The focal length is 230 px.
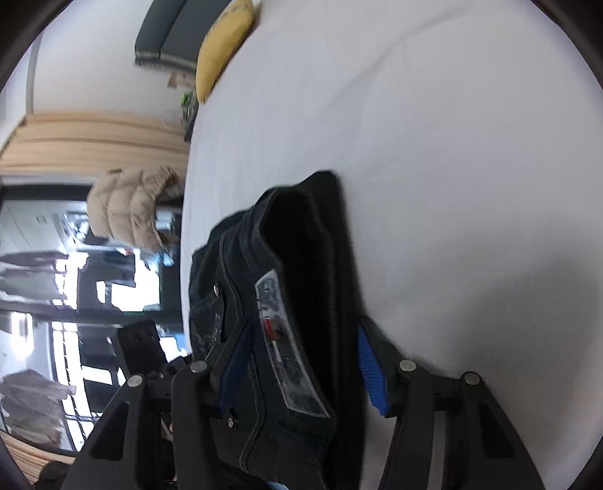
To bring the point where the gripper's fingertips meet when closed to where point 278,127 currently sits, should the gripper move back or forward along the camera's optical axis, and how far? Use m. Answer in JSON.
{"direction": "forward", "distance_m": 0.084}

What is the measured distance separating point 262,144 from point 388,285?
0.699 ft

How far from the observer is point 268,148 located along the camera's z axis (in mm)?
226

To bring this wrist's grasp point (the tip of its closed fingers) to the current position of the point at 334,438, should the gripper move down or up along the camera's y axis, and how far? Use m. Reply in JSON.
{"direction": "down", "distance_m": 0.055}

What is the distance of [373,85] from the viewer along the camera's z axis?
119 mm

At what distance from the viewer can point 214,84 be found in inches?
23.77

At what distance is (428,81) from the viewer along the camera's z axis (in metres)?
0.087

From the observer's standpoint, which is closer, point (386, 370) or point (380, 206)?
point (386, 370)

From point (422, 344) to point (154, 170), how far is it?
1535 millimetres

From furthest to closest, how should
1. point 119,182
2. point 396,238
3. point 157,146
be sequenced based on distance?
point 157,146 → point 119,182 → point 396,238

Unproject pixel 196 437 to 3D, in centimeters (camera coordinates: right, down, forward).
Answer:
(-2.7, 4.4, 4.2)

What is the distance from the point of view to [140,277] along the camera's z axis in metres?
2.223

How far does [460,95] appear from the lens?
0.074 m

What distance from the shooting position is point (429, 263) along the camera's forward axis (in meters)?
0.094

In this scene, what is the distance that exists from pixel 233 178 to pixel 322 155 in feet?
0.592

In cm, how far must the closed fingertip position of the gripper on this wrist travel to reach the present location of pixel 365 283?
4.2

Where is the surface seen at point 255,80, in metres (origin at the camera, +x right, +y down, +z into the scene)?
(-0.075, -0.297, 0.287)

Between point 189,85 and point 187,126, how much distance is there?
363 millimetres

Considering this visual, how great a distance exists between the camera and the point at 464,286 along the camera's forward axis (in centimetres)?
8.0

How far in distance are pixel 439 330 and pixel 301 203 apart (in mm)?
91

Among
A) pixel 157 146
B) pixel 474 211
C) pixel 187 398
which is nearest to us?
pixel 187 398

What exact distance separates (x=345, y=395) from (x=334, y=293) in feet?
0.168

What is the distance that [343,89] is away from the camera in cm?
14.2

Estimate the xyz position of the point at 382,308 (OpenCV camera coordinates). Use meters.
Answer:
(0.041, 0.023, 0.110)

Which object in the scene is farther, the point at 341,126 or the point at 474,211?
the point at 341,126

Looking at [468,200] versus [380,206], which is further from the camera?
[380,206]

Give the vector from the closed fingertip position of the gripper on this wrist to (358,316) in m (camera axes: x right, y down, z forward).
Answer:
(0.029, -0.008, -0.011)
